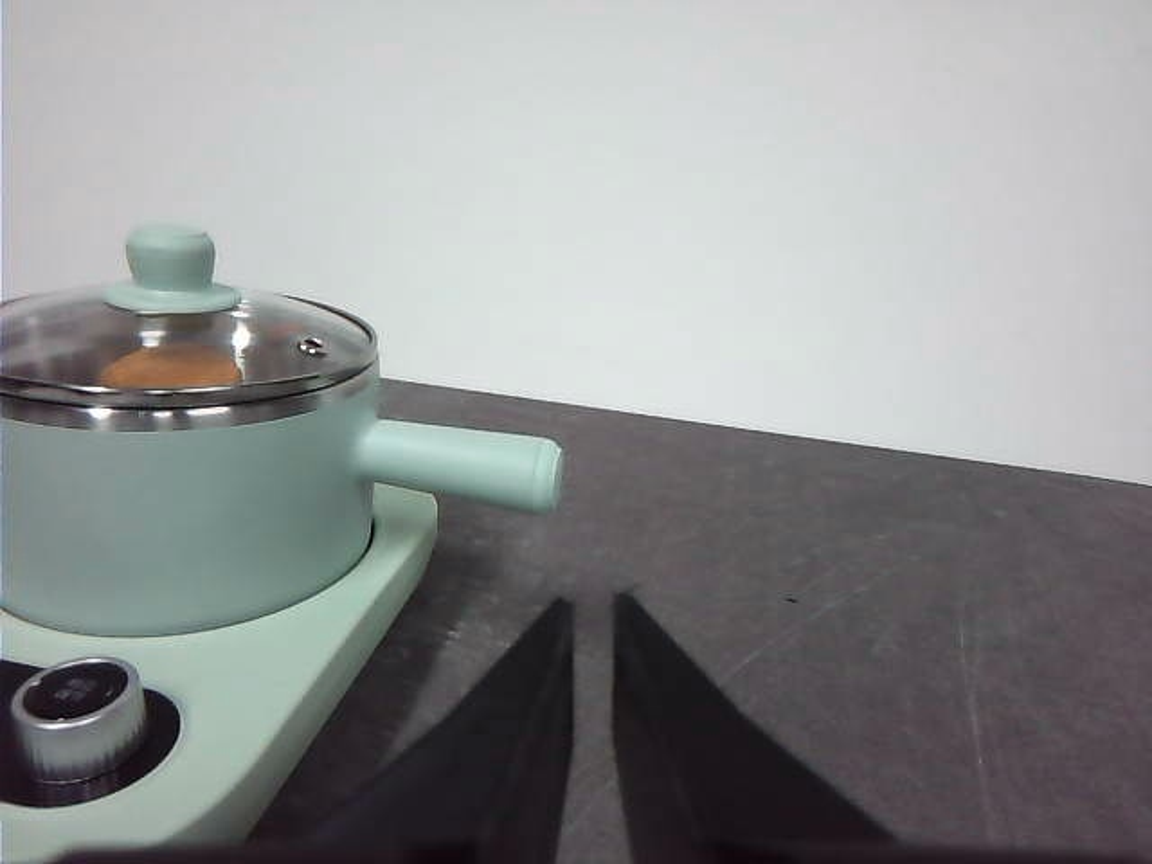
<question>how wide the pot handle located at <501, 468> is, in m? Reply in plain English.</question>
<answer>The pot handle located at <501, 468> is roughly 0.03 m across.</answer>
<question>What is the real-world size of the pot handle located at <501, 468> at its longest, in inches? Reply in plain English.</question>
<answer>End to end, the pot handle located at <501, 468> spans about 3 in.</answer>
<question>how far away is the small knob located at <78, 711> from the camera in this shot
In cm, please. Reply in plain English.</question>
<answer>Measured from the camera, the small knob located at <78, 711> is 23 cm away.</answer>
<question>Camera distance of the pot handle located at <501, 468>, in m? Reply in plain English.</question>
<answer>The distance between the lens and the pot handle located at <501, 468> is 0.32 m.</answer>
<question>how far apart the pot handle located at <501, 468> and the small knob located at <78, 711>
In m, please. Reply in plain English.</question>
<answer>The Euclidean distance from the pot handle located at <501, 468> to the small knob located at <78, 711> measures 0.16 m.</answer>
